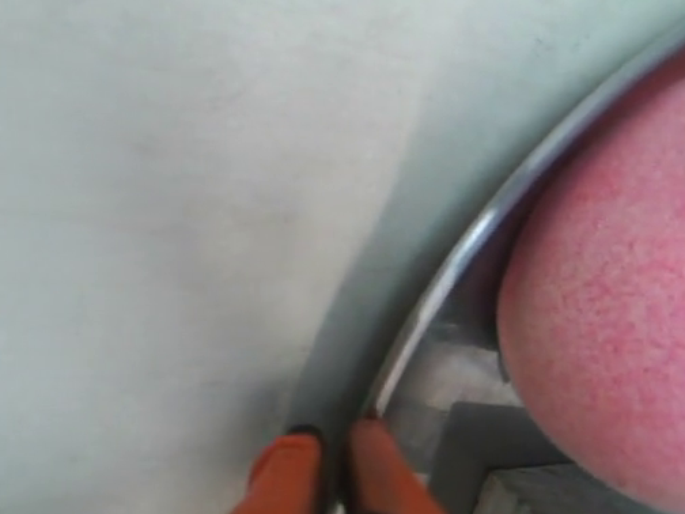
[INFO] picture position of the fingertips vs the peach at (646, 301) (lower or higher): lower
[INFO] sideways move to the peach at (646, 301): 4.2 cm to the right
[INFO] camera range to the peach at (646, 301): 9.3 cm
